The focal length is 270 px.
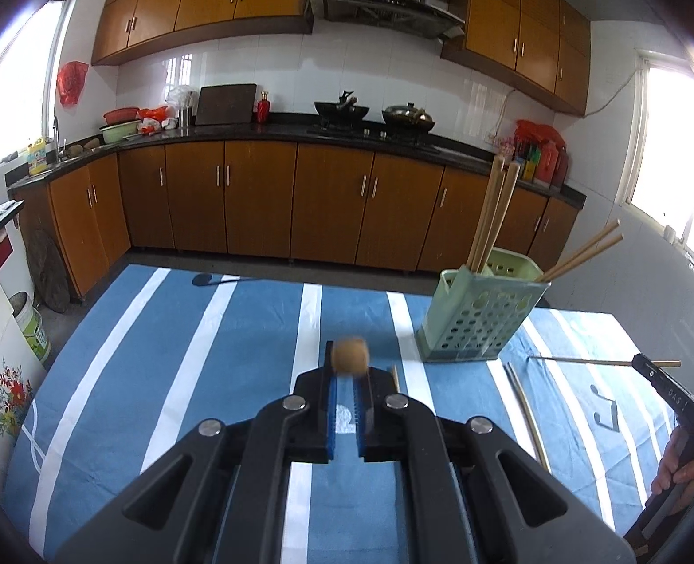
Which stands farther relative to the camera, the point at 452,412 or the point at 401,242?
the point at 401,242

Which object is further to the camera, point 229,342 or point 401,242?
point 401,242

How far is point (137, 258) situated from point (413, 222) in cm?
178.8

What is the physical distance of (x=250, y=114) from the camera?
1506 millimetres

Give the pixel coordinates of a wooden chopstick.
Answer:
(350, 356)

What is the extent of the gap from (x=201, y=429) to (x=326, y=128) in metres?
1.65

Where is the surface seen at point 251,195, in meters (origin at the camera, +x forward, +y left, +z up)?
(1.349, 0.513, 0.467)

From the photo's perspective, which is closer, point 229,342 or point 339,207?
point 229,342

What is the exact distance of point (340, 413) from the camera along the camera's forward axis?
263mm

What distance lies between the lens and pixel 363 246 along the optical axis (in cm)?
157.3

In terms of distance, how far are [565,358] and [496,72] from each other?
192.1cm

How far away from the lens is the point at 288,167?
128.2 centimetres

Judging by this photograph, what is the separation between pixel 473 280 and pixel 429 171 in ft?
4.12

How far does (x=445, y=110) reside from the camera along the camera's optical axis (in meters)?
1.59

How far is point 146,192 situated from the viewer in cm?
126.2

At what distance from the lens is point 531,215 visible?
1455mm

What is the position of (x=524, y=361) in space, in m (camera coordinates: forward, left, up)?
(0.358, -0.287, -0.127)

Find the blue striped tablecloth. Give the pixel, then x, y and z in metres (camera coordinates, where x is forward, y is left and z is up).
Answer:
[168, 371], at (0.257, 0.208, -0.104)

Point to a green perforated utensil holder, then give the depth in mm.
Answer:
(476, 320), 296 mm

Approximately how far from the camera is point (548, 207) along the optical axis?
1.41m
